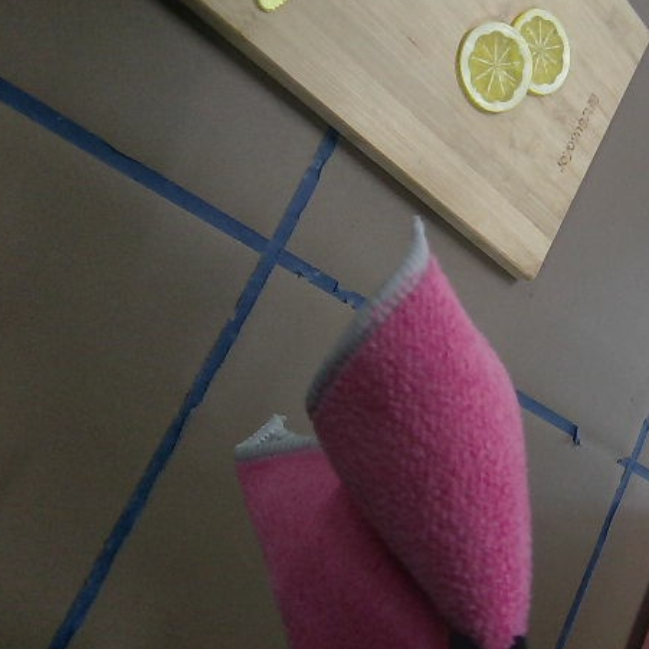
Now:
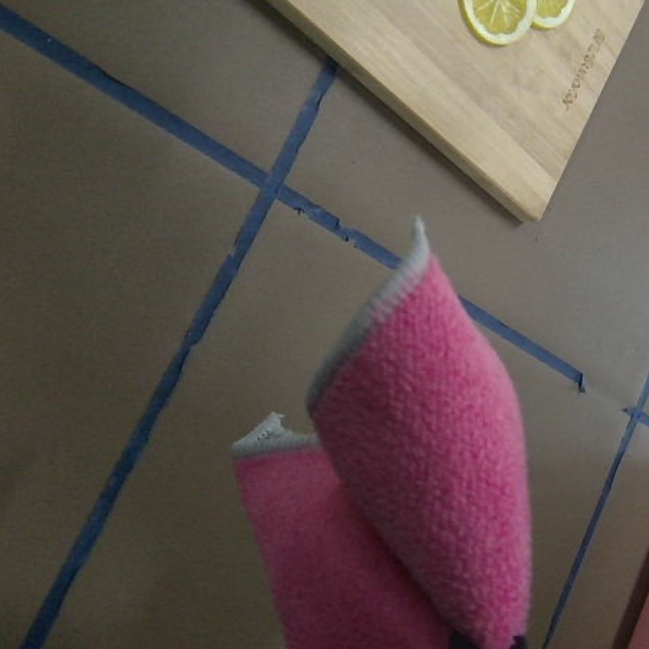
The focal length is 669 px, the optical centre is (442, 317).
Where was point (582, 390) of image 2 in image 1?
[576, 443]
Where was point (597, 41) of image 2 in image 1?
[592, 104]
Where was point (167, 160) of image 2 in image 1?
[171, 230]
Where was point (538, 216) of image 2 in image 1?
[534, 274]
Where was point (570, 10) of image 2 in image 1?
[565, 77]
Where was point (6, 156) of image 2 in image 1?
[15, 230]
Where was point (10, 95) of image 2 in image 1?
[20, 172]
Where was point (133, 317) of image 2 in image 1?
[134, 382]
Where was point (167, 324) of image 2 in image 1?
[167, 388]
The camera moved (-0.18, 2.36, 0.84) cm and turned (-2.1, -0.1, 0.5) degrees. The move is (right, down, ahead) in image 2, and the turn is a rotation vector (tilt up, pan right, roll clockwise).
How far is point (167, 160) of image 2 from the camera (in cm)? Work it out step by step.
In image 1: (171, 230)
Lens distortion: small
With the camera's turn undone = (171, 230) rotated by (2.1, 0.1, -0.5) degrees = (170, 207)
Parallax in y = 207 - 160 = 47 px
Pixels from centre = 207 - 317 = -110 px
Depth = (focal length * move down - pixels from centre * move ahead) / parallax = (669 * 2.36 - (-110) * 0.84) / 47 = (1578.84 - (-92.4)) / 47 = 1671.24 / 47 = 35.6 cm
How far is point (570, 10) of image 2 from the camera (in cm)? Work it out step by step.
In image 1: (565, 77)
Lens distortion: small
With the camera's turn undone = (565, 77) rotated by (2.1, 0.1, -0.5) degrees = (566, 48)
Parallax in y = 48 - 10 = 38 px
Pixels from centre = 48 - 317 = -269 px
Depth = (focal length * move down - pixels from centre * move ahead) / parallax = (669 * 2.36 - (-269) * 0.84) / 38 = (1578.84 - (-225.96)) / 38 = 1804.8 / 38 = 47.5 cm
